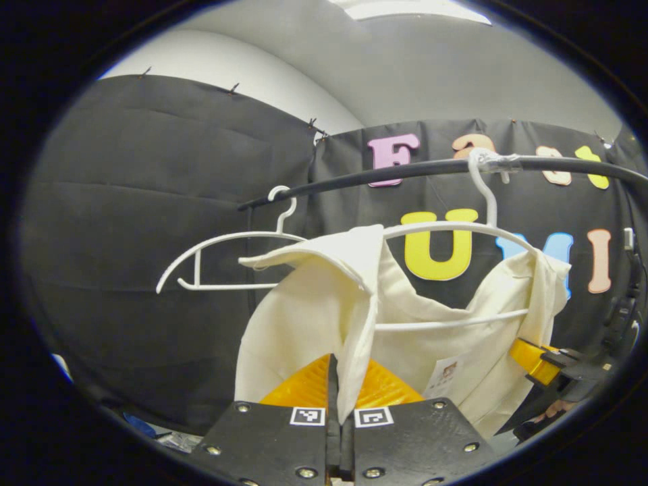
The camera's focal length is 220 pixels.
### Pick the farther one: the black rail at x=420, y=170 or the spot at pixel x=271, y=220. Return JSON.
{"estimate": "spot at pixel x=271, y=220"}

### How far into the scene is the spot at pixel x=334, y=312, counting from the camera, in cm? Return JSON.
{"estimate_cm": 15}

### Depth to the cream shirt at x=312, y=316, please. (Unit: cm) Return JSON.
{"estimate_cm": 16}

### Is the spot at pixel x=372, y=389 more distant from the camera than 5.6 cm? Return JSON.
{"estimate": true}

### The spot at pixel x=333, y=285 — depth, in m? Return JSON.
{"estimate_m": 0.15}

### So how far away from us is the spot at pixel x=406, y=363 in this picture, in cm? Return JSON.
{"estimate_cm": 16}

